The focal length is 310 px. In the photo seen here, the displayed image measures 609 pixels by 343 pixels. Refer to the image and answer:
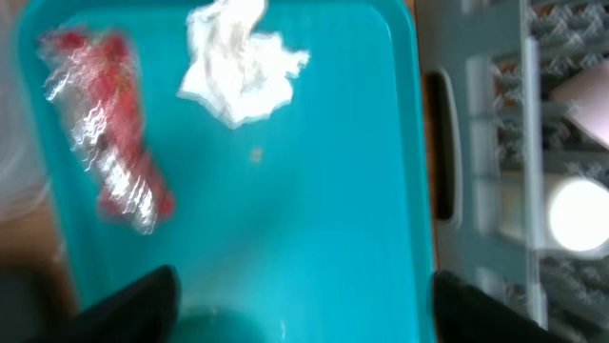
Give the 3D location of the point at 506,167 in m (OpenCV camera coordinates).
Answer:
(0.163, -0.004, 0.248)

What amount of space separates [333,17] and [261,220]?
187 mm

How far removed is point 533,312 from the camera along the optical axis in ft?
0.81

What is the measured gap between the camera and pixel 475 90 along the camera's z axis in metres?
0.26

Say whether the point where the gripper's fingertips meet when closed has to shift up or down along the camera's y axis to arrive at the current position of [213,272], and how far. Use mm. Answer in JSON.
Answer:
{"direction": "down", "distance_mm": 51}

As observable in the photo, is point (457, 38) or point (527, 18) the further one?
point (457, 38)

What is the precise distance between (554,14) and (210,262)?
1.325 ft

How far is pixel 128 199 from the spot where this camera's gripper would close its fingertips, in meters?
0.17

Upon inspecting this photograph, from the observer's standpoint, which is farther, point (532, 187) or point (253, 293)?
point (253, 293)

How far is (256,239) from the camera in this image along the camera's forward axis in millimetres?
269

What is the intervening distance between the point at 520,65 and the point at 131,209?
11.73 inches

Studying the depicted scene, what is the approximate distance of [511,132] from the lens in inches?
9.37

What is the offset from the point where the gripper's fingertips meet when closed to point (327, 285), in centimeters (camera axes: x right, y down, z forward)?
(2.3, 7.4, 20.0)

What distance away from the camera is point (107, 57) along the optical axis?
0.648 ft

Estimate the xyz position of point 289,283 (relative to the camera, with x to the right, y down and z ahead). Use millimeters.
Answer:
(-14, 102, 283)

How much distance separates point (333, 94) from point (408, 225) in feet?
0.50

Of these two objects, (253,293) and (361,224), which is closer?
(253,293)

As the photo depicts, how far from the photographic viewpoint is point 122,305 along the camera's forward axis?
0.221ft

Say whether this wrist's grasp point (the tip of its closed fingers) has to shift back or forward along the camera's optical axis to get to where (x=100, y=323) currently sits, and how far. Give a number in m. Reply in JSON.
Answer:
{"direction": "back", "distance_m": 0.035}

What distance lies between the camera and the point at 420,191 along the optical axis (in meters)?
0.31

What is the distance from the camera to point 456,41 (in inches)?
10.38

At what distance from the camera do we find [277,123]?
0.26 metres

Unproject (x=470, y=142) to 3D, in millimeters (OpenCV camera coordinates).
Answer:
(146, -26, 272)

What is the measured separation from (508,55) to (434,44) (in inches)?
2.92

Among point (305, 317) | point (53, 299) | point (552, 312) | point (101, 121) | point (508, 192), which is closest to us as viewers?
point (101, 121)

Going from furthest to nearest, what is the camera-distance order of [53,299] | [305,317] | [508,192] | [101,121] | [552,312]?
[552,312]
[305,317]
[508,192]
[53,299]
[101,121]

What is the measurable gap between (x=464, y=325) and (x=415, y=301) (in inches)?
11.25
